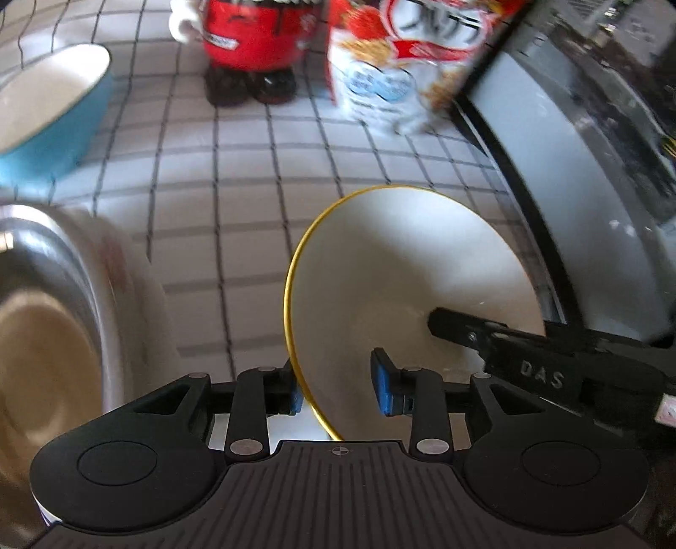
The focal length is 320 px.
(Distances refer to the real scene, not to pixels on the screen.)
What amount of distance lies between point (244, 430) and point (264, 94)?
11.06 inches

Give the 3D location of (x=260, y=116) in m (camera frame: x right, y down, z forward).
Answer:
(-0.072, -0.145, 0.250)

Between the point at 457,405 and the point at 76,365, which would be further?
the point at 76,365

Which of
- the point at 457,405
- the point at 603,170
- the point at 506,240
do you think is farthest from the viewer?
the point at 506,240

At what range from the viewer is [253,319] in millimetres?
175

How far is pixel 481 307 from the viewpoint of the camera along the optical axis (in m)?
0.166

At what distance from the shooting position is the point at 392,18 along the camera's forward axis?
0.583ft

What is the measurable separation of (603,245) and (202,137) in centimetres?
35.2

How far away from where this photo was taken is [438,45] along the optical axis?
21.2 cm

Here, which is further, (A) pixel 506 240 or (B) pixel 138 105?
(A) pixel 506 240

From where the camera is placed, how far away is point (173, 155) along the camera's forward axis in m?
0.205

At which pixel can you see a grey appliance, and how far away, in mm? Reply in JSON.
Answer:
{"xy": [571, 190], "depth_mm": 227}

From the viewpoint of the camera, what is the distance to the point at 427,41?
0.665ft

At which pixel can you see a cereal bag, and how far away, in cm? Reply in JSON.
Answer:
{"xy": [393, 68], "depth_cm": 21.5}

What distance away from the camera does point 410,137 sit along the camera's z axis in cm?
30.5

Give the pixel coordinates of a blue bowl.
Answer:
(55, 118)

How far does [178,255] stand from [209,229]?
27 mm

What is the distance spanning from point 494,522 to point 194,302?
172 millimetres

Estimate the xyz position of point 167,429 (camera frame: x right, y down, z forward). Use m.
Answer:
(-0.041, 0.035, 0.060)

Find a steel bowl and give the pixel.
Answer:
[47,317]

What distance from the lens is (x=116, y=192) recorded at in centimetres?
17.6
